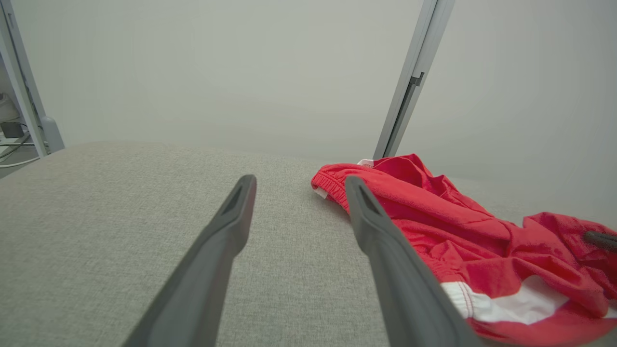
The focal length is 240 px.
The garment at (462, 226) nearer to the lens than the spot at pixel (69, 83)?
yes
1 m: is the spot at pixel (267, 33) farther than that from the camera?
no
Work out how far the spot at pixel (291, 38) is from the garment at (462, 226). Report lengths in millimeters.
532 mm
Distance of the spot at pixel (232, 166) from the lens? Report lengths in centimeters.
34.6 cm
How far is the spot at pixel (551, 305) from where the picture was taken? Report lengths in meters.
0.177 m
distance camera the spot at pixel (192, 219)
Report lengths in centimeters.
23.6 cm
